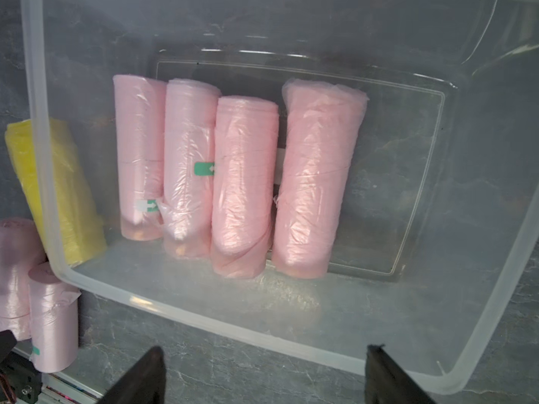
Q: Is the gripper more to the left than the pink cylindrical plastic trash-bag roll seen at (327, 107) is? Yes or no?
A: Yes.
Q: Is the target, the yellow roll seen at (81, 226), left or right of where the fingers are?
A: Left for the yellow roll seen at (81, 226).
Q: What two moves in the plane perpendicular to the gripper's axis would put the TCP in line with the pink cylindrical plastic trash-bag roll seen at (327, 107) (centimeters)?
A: Shift 4.0 centimeters to the right and 7.4 centimeters up.
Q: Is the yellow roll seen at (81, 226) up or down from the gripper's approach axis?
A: In gripper coordinates, pointing straight at the yellow roll seen at (81, 226) requires the gripper to move down.
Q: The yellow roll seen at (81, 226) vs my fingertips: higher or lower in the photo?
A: The yellow roll seen at (81, 226) is higher in the photo.
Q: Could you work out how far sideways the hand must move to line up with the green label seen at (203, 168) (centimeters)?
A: 4.7 centimeters to the left, more or less.
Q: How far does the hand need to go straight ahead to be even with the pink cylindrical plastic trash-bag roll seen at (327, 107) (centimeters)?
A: That'd be 11.2 centimeters.
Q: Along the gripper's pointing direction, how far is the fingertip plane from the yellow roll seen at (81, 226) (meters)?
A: 0.162 meters in the pointing direction.
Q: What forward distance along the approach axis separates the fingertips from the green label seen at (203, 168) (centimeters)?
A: 13.3 centimeters or so.
